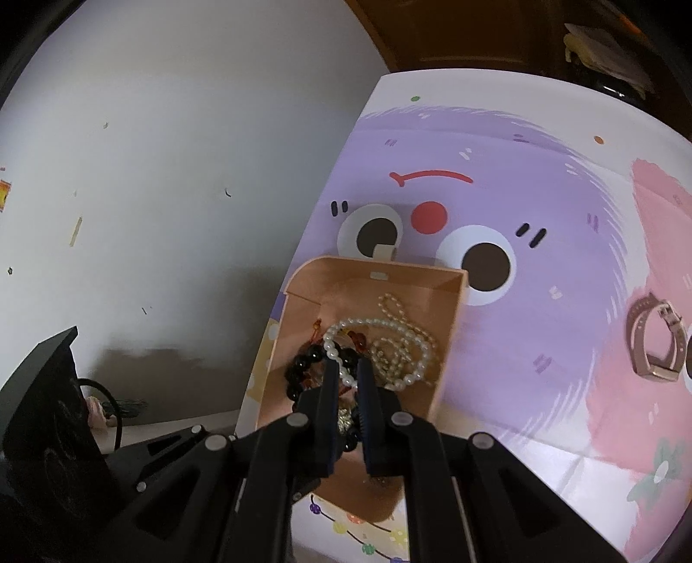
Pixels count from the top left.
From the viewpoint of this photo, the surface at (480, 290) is 0.18 m away.
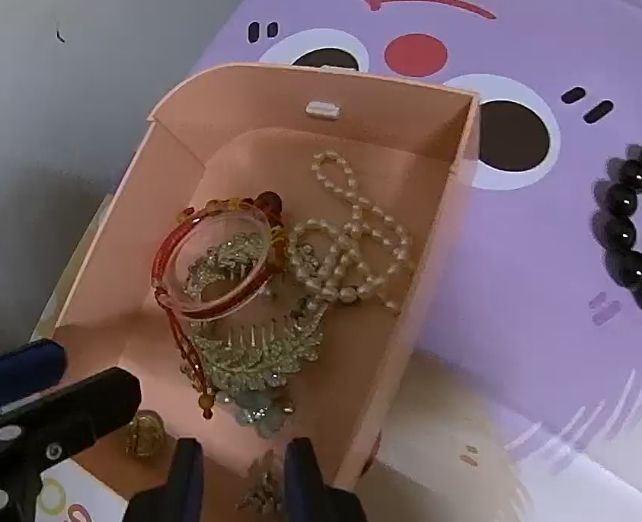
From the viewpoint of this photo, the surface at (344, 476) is 0.13 m away.
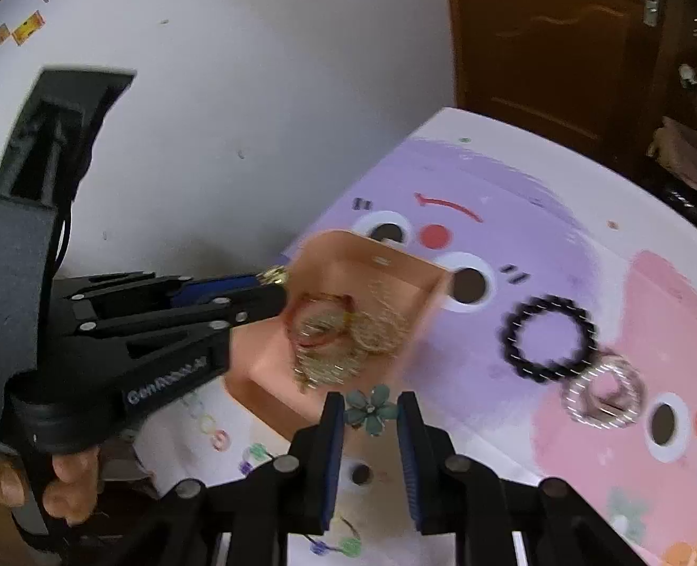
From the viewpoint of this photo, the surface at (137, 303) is 0.14 m away.
